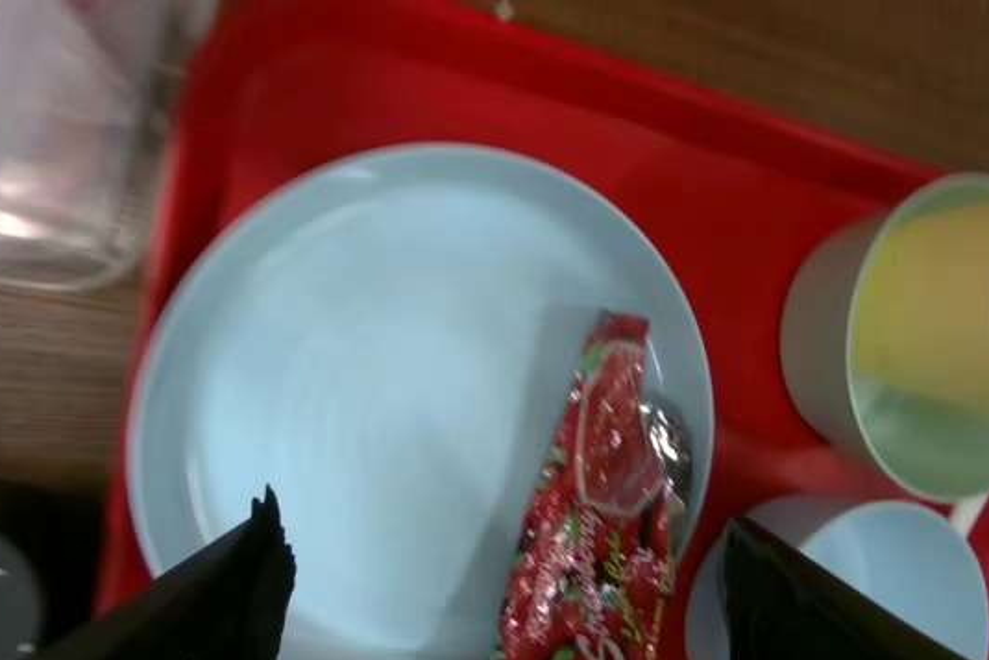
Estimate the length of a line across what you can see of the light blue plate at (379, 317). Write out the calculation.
Actual span ≈ 18.1 cm
Opposite edges: (157, 572), (651, 247)
Apparent span = sqrt((651 - 157)^2 + (572 - 247)^2) = 591 px
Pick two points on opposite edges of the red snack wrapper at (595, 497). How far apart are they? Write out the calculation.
Actual span ≈ 4.8 cm
Opposite edges: (538, 484), (671, 516)
Apparent span = sqrt((671 - 538)^2 + (516 - 484)^2) = 137 px
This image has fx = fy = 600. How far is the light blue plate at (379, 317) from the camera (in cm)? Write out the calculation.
Depth = focal length * actual span / apparent span = 600 * 18.1 / 591 = 18.4 cm
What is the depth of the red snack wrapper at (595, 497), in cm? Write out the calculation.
Depth = focal length * actual span / apparent span = 600 * 4.8 / 137 = 21.0 cm
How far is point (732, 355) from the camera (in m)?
0.244
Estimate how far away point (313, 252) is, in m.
0.189
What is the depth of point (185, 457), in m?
0.179
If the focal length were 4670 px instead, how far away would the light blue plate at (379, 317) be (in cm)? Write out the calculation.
Depth = focal length * actual span / apparent span = 4670 * 18.1 / 591 = 143.0 cm
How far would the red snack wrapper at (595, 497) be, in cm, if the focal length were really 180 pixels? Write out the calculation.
Depth = focal length * actual span / apparent span = 180 * 4.8 / 137 = 6.3 cm
